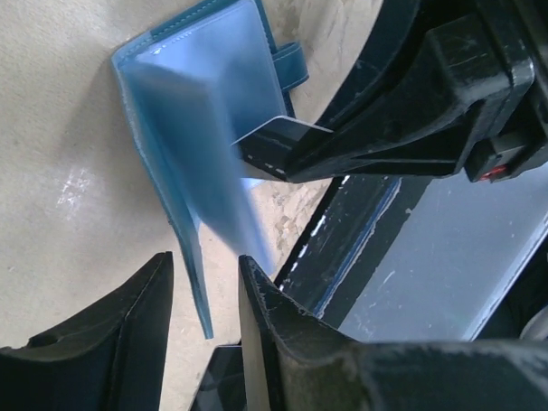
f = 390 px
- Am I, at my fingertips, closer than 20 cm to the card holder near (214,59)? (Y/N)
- Y.
